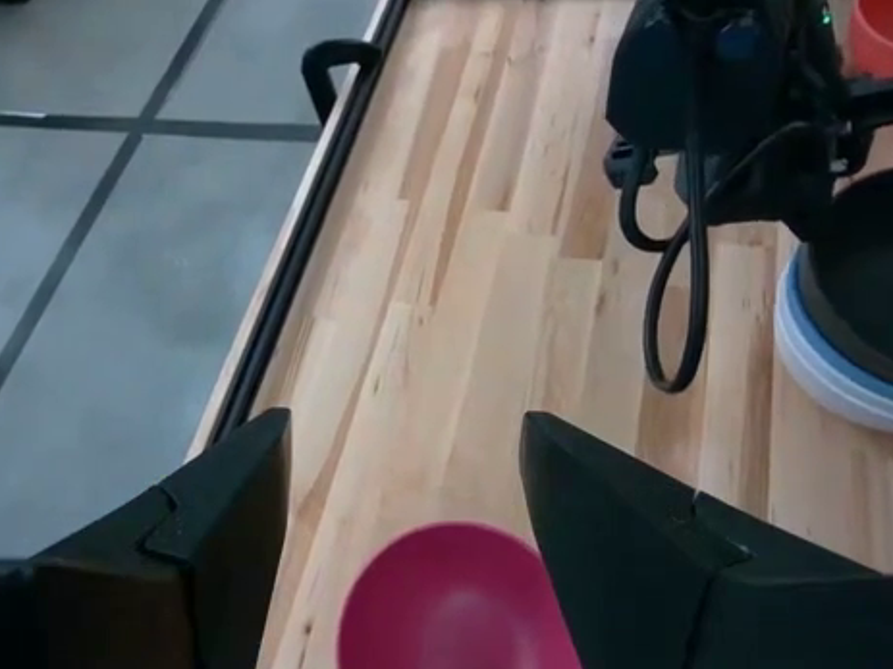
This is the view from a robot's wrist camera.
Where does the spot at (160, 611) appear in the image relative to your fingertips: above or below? Below.
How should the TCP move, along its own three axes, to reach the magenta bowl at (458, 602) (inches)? 2.1 inches to the right, 10.0 inches down, 9.2 inches forward.
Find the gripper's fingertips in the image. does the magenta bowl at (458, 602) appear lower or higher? Lower.
